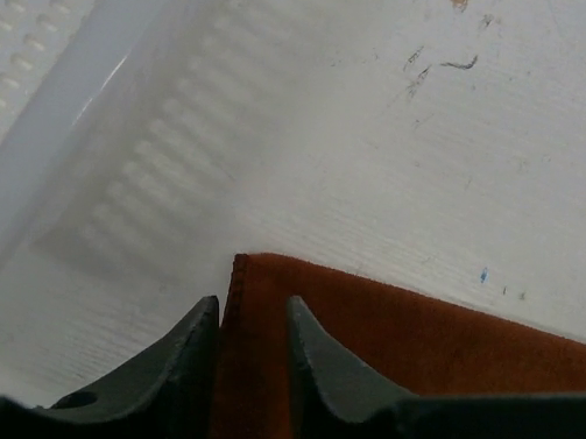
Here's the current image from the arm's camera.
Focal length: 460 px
Prompt: If you measured straight from point column 164, row 412 to the rust-orange-brown fuzzy towel at column 422, row 344 with a ruler, what would you get, in mm? Number only.
Response: 133

Prompt: At what distance from the camera does point column 93, row 296 appear, in mm? Number only.
Response: 179

Prompt: From the camera's point of view, is the rust-orange-brown fuzzy towel at column 422, row 344 or point column 164, row 412 farther away?
Response: rust-orange-brown fuzzy towel at column 422, row 344

Prompt: depth from camera for point column 234, row 93
In mm, please. Number only.
Response: 190

Prompt: What's the distance to point column 354, row 16 from the camera position, in mm? Number only.
Response: 196

Prompt: Point column 93, row 296 from point column 416, row 141, distance, in mm? Number only.
Response: 147

